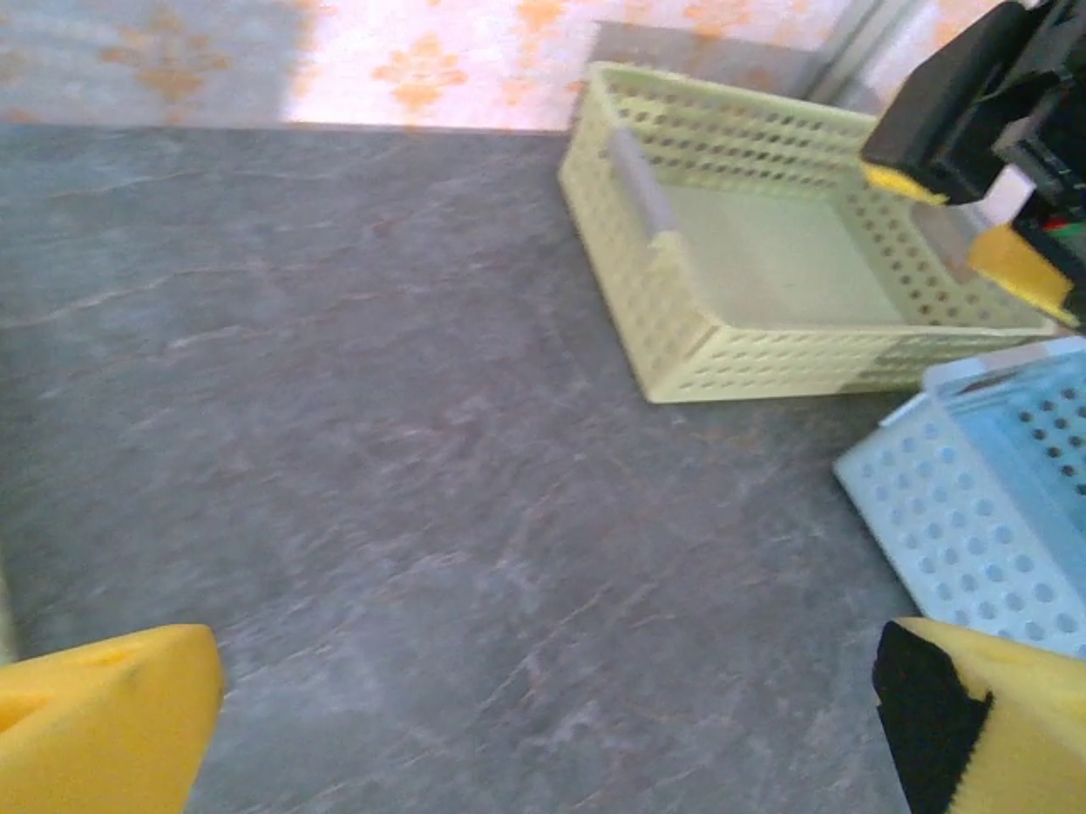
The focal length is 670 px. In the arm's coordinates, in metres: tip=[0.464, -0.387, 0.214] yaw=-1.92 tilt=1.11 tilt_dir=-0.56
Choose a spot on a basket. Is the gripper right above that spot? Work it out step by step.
Basket: at (759, 272)
Spot straight below the gripper: (348, 789)
Offset right in the image: about 0.243 m
Offset up in the image: about 0.339 m
Image right, in the arm's axes = (cos(yaw), sin(yaw)) = (cos(-1.92), sin(-1.92)) = (-0.342, -0.940)
Image up, in the arm's axes = (-sin(yaw), cos(yaw)) = (0.940, -0.342)
Move = offset right * image right + offset up * image up = 0.243 * (-0.342, -0.940) + 0.339 * (0.940, -0.342) = (0.236, -0.344) m
New position = tip + move = (0.464, -0.387) + (0.236, -0.344) = (0.700, -0.731) m
Distance to move = sqrt(0.236^2 + (-0.344)^2) = 0.417 m
Lined up (within 0.02 m)? 0.417 >= 0.02, so no
